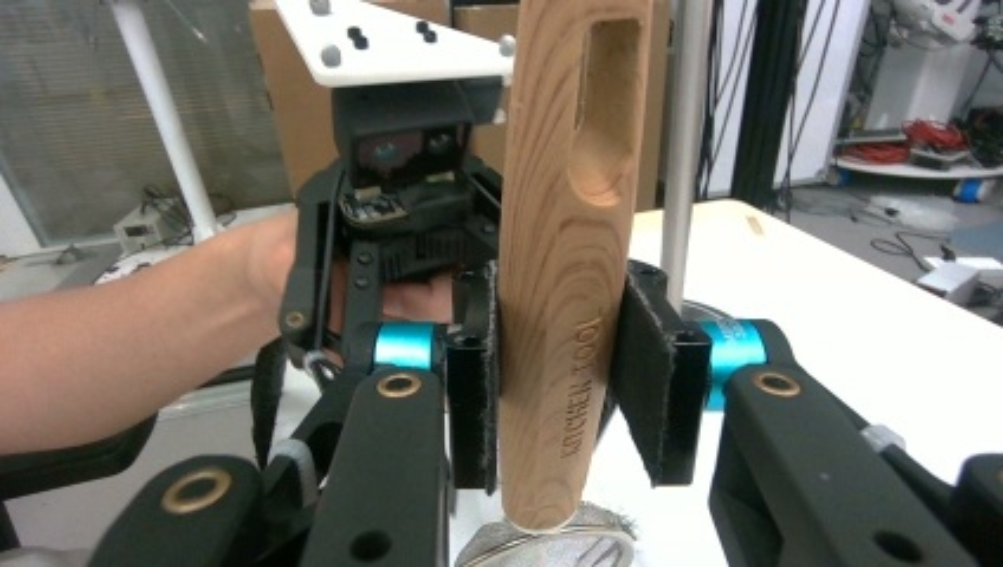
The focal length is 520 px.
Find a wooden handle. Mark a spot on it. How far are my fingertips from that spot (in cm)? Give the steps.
Where the fingertips would meet: pixel (541, 322), depth: about 11.2 cm
Wooden handle: pixel (566, 346), depth: about 9.5 cm
Forward = object depth - fingertip depth = 9.5 - 11.2 = -1.7 cm
Right of the fingertips: about 0.3 cm
Down from the fingertips: about 0.3 cm
Straight-line distance = sqrt(forward^2 + right^2 + down^2) = sqrt((-1.7)^2 + 0.3^2 + 0.3^2) = 1.8 cm
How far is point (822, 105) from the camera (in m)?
2.164
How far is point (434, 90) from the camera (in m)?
0.184
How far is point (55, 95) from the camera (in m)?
1.952
